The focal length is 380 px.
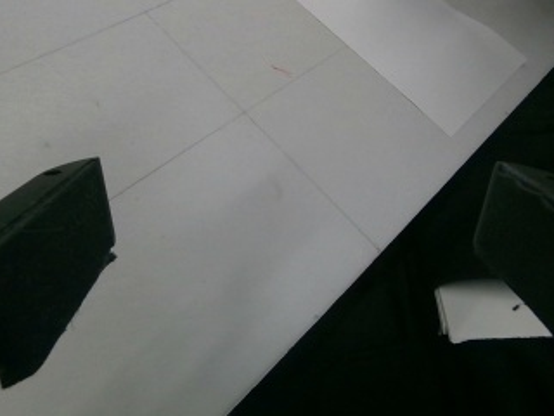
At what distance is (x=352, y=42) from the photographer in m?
0.257

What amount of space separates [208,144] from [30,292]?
0.147 metres

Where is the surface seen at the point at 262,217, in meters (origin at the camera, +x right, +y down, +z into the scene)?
(-0.008, 0.005, 0.192)

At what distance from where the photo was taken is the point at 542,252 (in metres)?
0.074

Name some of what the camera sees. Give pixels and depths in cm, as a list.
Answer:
- white tabletop [187, 215]: 18.3 cm
- small white scrap [487, 312]: 22.4 cm

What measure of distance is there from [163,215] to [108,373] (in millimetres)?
71

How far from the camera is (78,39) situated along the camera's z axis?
0.686 feet

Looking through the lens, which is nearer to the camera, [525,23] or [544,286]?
[544,286]

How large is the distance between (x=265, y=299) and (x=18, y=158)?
13.5 centimetres

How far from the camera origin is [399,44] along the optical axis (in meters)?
0.267

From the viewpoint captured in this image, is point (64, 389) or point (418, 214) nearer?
point (64, 389)

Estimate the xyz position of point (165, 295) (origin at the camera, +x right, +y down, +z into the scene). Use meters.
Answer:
(-0.050, 0.039, 0.166)

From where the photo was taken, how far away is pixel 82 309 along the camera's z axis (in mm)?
156

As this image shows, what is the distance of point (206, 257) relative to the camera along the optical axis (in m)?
0.177

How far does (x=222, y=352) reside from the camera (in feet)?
0.532

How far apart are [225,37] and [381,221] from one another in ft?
0.483

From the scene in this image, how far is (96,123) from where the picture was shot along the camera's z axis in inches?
7.52

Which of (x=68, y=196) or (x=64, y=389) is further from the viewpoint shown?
(x=64, y=389)
